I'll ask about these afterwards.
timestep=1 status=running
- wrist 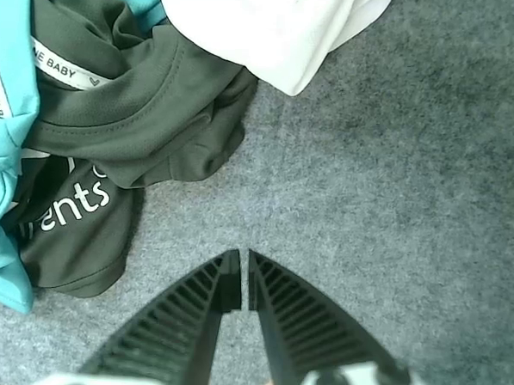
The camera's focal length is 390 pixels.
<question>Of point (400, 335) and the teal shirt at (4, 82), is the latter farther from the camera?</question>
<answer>no</answer>
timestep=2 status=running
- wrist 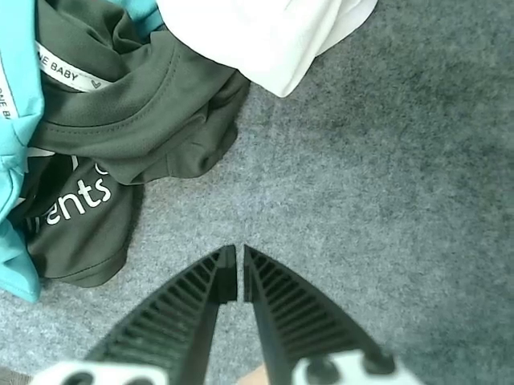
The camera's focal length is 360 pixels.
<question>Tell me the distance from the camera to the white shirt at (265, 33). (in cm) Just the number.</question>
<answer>16.3</answer>
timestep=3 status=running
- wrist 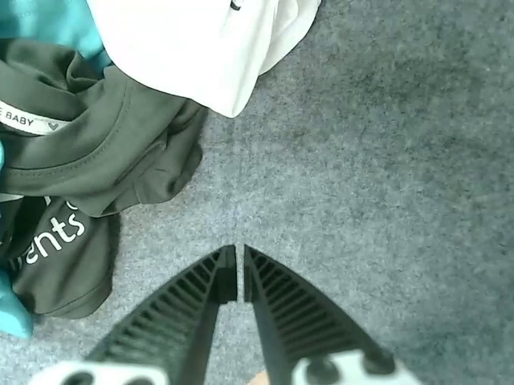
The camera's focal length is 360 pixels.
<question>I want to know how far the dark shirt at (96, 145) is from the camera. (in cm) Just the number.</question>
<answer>20.3</answer>
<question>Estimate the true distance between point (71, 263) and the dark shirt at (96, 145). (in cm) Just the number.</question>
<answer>8.1</answer>
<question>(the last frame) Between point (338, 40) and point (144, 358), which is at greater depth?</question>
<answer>point (338, 40)</answer>
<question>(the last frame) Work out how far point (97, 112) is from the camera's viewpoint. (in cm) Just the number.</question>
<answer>20.4</answer>
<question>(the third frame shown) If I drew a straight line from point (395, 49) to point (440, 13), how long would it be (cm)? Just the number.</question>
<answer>3.1</answer>
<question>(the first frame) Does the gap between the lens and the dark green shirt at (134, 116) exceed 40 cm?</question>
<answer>no</answer>
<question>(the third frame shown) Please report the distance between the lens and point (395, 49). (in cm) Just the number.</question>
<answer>21.4</answer>
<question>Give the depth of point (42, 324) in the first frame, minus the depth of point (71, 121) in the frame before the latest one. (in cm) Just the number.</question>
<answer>8.4</answer>
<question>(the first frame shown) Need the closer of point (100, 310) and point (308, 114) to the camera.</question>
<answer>point (308, 114)</answer>
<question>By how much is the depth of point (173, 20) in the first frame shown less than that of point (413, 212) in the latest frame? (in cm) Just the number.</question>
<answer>4.9</answer>
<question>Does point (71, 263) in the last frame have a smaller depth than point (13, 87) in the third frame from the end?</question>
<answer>no</answer>
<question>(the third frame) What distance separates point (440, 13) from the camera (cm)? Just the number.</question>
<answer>20.8</answer>
